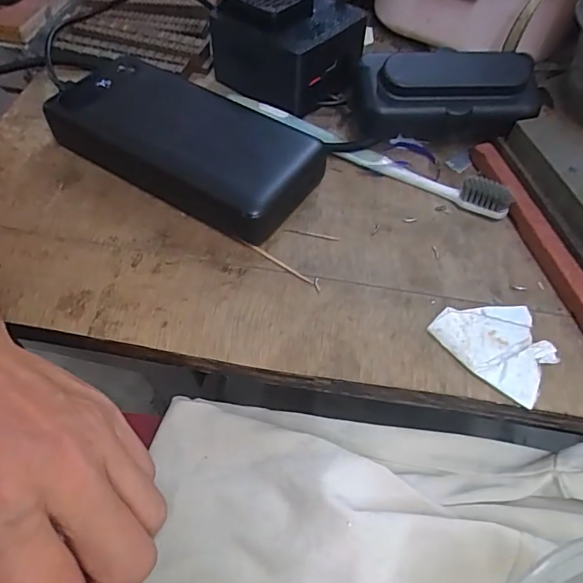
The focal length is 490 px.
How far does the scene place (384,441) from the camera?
0.777ft

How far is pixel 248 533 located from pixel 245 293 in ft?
0.349

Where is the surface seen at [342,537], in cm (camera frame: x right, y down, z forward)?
(1.9, 9.4, 18.9)

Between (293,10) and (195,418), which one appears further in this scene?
(293,10)

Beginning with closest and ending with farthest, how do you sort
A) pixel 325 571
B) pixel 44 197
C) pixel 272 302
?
1. pixel 325 571
2. pixel 272 302
3. pixel 44 197

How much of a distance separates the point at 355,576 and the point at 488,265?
159 mm

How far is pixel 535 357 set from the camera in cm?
21.9

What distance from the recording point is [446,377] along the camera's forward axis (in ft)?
0.725

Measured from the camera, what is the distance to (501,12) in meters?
0.315

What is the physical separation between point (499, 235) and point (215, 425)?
0.586ft

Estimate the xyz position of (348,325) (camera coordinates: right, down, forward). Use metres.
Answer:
(0.027, 0.016, 0.233)

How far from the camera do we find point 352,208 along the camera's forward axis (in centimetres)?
27.6

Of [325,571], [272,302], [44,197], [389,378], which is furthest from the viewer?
[44,197]

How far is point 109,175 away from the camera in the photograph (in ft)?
0.938

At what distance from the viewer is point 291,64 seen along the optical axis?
0.287 m

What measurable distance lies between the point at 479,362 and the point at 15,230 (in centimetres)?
24.1

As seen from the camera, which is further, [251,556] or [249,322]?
[249,322]

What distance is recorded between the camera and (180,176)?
25.4cm

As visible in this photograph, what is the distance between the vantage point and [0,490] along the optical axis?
141mm

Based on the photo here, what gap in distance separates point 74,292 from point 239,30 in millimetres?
188

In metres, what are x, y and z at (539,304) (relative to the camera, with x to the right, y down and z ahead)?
(0.122, 0.006, 0.242)

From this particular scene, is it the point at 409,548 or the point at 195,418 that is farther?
the point at 195,418

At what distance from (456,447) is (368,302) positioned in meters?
0.082
